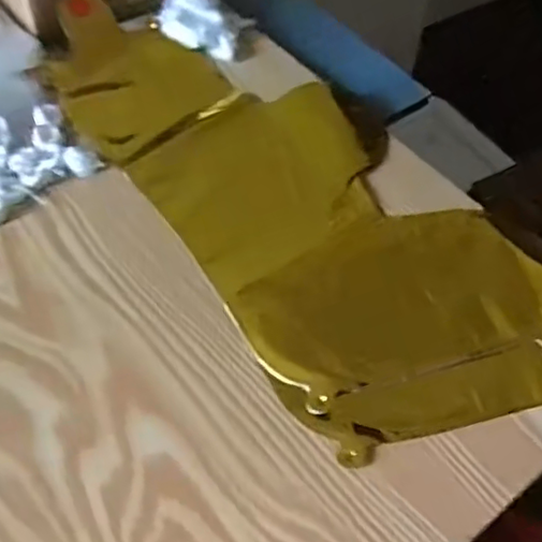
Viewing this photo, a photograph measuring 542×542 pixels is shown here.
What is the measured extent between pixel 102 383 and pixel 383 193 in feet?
0.770

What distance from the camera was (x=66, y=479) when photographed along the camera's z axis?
360 mm

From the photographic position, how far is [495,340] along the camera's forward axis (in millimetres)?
411

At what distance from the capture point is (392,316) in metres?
0.415

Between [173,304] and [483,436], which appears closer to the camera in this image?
[483,436]

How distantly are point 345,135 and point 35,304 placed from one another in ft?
0.827

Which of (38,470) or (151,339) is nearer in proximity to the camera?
(38,470)

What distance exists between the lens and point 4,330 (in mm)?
418

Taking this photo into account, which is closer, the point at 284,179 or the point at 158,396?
the point at 158,396

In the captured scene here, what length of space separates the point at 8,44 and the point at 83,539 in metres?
0.417

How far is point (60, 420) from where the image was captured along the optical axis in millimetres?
382

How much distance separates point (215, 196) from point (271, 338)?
12.1 cm

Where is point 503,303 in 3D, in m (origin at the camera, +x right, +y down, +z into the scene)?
(0.151, 0.021, 0.427)

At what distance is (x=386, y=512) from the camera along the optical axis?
0.346 metres

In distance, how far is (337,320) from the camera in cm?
41.6

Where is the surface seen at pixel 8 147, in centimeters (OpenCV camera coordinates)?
(-18.6, -8.7, 49.6)

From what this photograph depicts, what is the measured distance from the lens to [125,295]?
0.434 metres

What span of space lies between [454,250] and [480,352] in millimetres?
76

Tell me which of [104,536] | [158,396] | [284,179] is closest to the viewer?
[104,536]

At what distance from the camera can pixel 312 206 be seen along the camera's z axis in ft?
1.543

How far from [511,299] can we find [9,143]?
0.366m

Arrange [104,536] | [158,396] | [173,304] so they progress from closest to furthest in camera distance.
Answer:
[104,536]
[158,396]
[173,304]

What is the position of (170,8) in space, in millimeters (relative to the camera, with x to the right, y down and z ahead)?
(-85, -223, 596)
